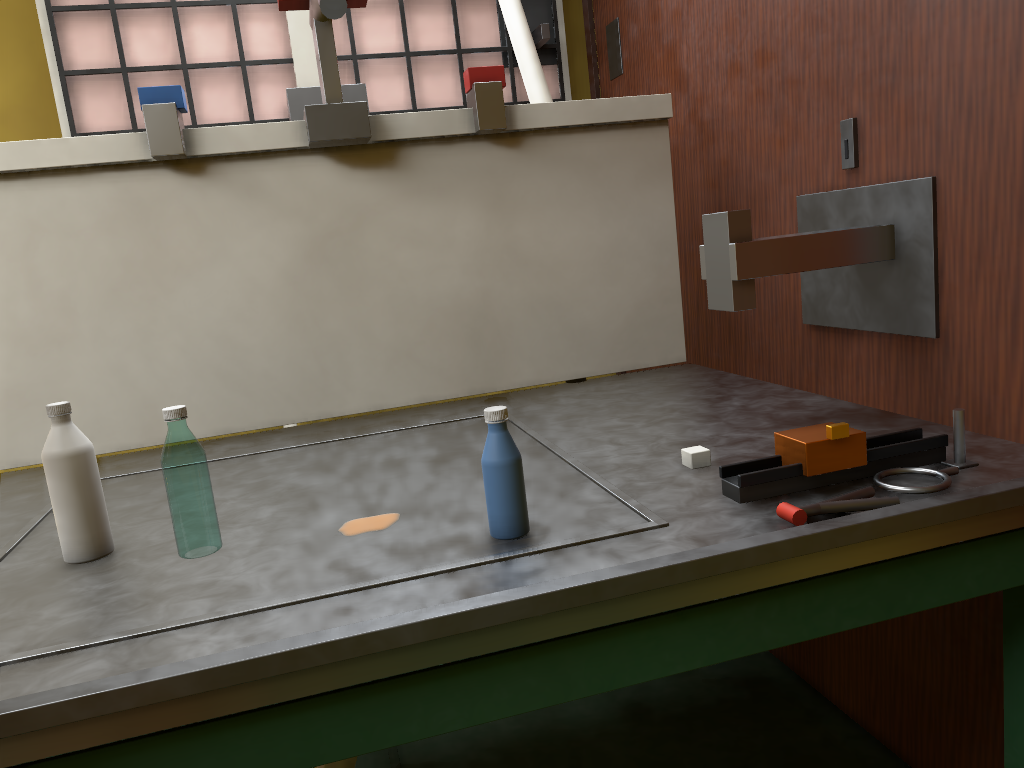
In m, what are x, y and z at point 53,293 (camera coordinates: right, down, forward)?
(-1.031, -0.204, 1.819)

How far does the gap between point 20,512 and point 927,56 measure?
1881 mm

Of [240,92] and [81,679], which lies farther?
[240,92]

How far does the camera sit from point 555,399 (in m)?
2.030

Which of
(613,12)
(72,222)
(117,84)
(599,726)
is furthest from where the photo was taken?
(613,12)

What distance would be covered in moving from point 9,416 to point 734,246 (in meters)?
1.619

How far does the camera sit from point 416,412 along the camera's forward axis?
2067 millimetres

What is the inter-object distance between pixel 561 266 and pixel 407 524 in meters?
1.074

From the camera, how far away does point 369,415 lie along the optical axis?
2099 millimetres

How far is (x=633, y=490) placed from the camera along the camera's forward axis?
1255mm

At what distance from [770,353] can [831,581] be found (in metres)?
1.178

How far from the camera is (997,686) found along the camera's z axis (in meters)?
1.525

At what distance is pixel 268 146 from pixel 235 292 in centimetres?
34.8

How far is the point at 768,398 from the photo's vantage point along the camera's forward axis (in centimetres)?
177.4

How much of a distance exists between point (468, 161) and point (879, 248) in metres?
0.977

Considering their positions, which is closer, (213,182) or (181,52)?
(213,182)

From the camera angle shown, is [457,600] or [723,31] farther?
[723,31]

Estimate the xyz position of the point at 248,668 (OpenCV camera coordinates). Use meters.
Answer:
(-0.260, 0.281, 0.798)

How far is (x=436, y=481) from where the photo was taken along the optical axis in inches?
56.17

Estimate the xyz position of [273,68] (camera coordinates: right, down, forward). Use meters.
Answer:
(-0.780, -1.032, 2.644)

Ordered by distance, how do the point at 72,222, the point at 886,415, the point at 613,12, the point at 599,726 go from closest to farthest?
the point at 886,415 < the point at 72,222 < the point at 599,726 < the point at 613,12

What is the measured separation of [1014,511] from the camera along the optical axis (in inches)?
41.13

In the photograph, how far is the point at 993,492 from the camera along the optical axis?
1009 millimetres
